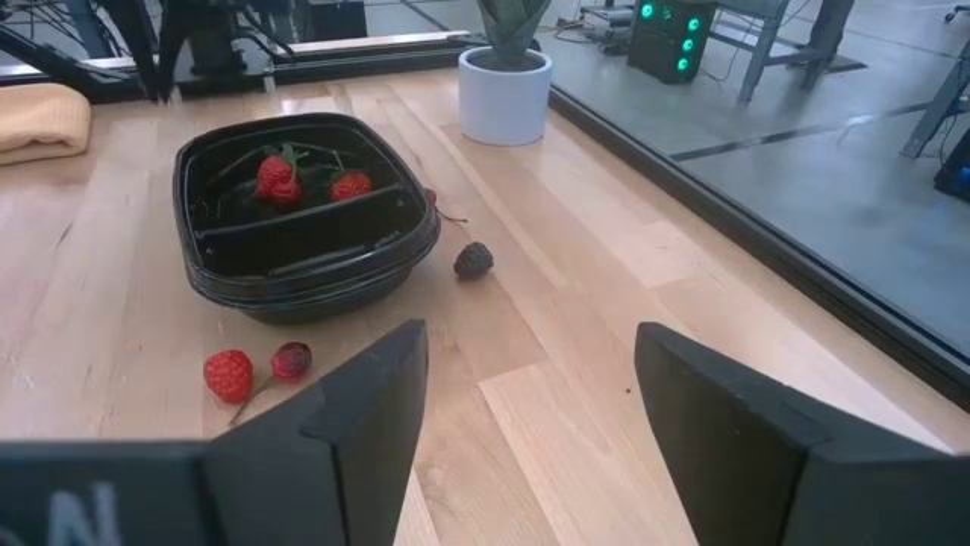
How far in front of the end effector tip, along its axis, is the cherry?
A: 13.6 centimetres
B: 7.6 centimetres
A
gripper pushed 20 centimetres where it points... still short of the green plant?
A: Yes
B: No
A
how far the dark berry from gripper fingers
A: 46.6 centimetres
B: 11.7 centimetres
C: 93.1 centimetres
D: 23.3 centimetres
D
Which way to the cherry from the tool tip, left or right?
A: right
B: left
B
On the wrist camera, does the arm need to shift up or down to be pointed dead at the cherry?
A: up
B: down
B
wrist view, how much up or down to line the jaws with the green plant?
A: up by 5.1 centimetres
B: down by 5.1 centimetres
A
